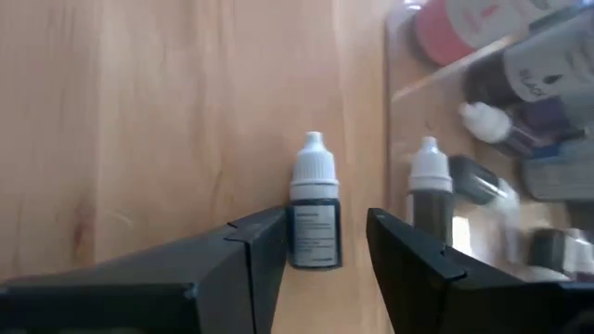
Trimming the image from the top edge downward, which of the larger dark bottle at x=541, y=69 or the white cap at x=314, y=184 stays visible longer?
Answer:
The white cap
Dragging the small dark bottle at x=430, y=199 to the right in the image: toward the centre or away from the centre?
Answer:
Away from the centre
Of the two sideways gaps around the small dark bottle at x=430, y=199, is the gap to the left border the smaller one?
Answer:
No
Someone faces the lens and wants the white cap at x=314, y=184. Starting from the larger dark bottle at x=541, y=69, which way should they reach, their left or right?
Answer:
Right
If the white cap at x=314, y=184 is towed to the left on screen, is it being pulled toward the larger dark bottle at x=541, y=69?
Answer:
No
